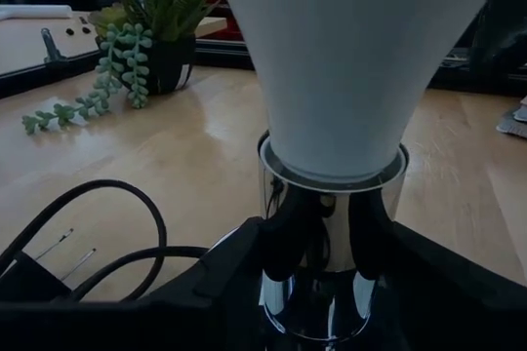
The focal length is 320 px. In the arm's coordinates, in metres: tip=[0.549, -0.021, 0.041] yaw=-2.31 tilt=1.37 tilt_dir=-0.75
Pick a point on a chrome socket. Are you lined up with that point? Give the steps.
Chrome socket: pixel (332, 249)
Where the gripper would land if lowered vertically: (312, 310)
Offset right in the image: about 0.000 m
Offset up in the image: about -0.019 m (measured in the arm's xy plane; from this camera angle, the point appears above the landing spot)
Image right, in the arm's axes = (cos(yaw), sin(yaw)) = (cos(-2.31), sin(-2.31)) = (-0.674, -0.739)
Image up, in the arm's axes = (-sin(yaw), cos(yaw)) = (0.739, -0.674)
Move = offset right * image right + offset up * image up = 0.000 * (-0.674, -0.739) + (-0.019) * (0.739, -0.674) = (-0.014, 0.013) m
Goal = tip + move = (0.549, -0.021) + (-0.014, 0.013) = (0.535, -0.008) m
Length of the move = sqrt((-0.014)^2 + 0.013^2) = 0.019 m
Lined up (within 0.02 m)? 0.019 < 0.02, so yes
